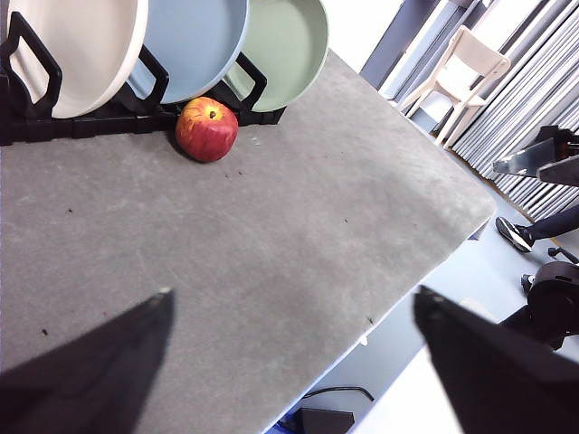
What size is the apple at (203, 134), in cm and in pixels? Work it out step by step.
Actual size ≈ 7.2 cm
Opposite edges: (193, 157), (219, 103)
Size in the image = √((219 − 193)² + (157 − 103)²) = 60 px
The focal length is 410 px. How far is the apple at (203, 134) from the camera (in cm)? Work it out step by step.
Distance from the camera = focal length × actual size / size in the image = 410 × 7.2 / 60 = 49.2 cm
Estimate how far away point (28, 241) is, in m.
0.339
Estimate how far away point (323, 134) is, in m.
0.744
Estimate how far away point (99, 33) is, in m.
0.420
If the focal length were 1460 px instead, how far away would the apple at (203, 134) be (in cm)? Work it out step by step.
Distance from the camera = focal length × actual size / size in the image = 1460 × 7.2 / 60 = 175.2 cm
